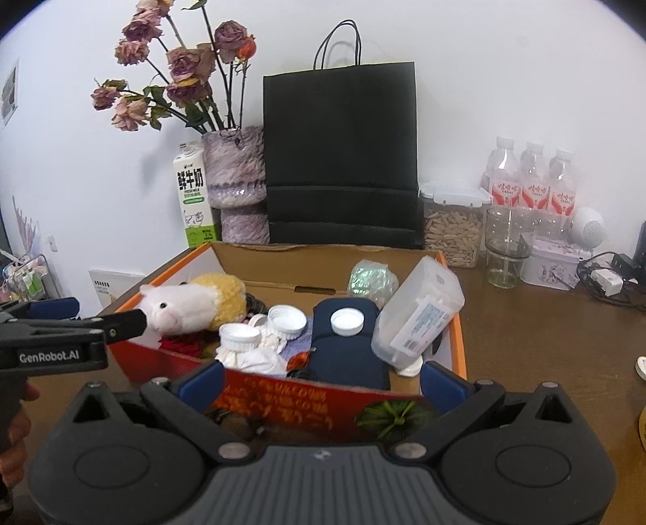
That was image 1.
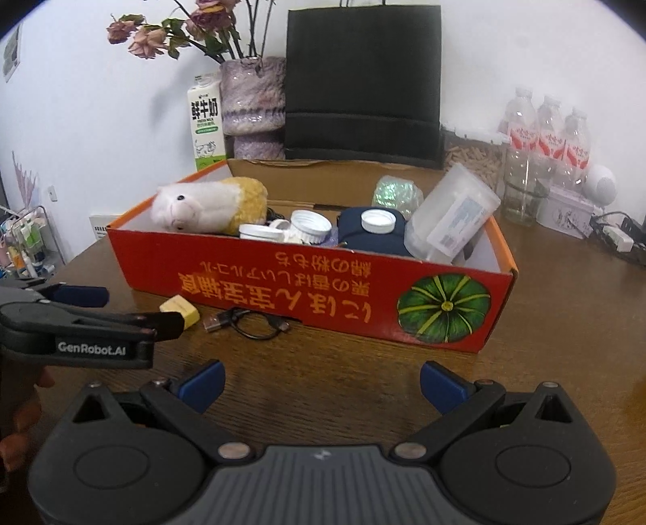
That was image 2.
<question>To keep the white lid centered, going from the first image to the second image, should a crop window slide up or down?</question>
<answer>Up</answer>
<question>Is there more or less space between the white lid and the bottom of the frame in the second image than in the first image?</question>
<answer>More</answer>
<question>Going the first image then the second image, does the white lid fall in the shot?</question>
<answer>No</answer>
